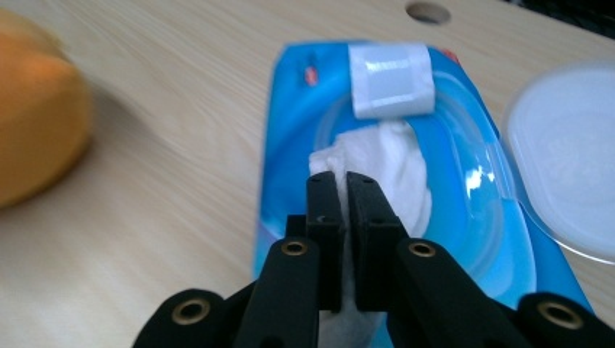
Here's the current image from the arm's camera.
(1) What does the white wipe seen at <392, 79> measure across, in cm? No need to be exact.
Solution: Looks like 4 cm.
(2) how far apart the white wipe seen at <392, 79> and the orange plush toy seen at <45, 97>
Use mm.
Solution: Straight line: 179 mm.
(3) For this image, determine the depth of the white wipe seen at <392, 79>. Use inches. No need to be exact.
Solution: Around 6 in.
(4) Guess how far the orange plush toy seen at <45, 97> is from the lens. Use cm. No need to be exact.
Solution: Estimated at 16 cm.
